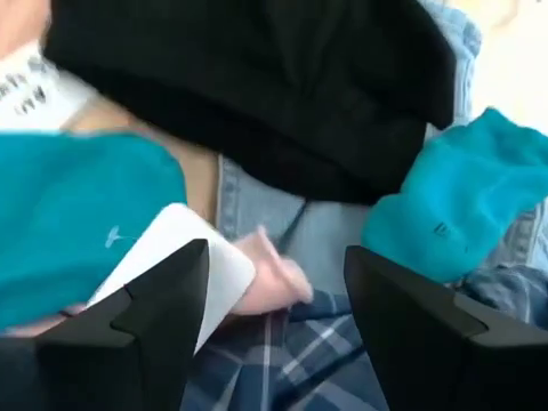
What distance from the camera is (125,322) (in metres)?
0.060

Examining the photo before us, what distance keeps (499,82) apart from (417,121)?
0.505ft

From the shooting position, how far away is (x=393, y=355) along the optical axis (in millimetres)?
84

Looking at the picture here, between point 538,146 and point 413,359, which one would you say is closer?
point 413,359

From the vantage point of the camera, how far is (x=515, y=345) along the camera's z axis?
0.060 metres

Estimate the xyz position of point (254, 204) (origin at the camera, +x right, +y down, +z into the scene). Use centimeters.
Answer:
(-1.1, 0.0, 18.7)

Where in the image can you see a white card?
(228, 274)

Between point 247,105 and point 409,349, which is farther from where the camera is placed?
point 247,105

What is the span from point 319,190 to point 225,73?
7.6 cm

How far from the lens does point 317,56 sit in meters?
0.165

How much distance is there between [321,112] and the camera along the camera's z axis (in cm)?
17.4

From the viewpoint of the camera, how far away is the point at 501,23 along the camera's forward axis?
340 millimetres

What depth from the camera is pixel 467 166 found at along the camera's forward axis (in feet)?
0.684

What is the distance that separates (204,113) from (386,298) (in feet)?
0.359

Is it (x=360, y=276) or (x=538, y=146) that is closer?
(x=360, y=276)

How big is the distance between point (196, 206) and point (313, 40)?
93mm

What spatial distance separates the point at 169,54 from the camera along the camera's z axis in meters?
0.146

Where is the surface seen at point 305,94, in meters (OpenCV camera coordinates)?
(0.013, -0.049, 0.166)
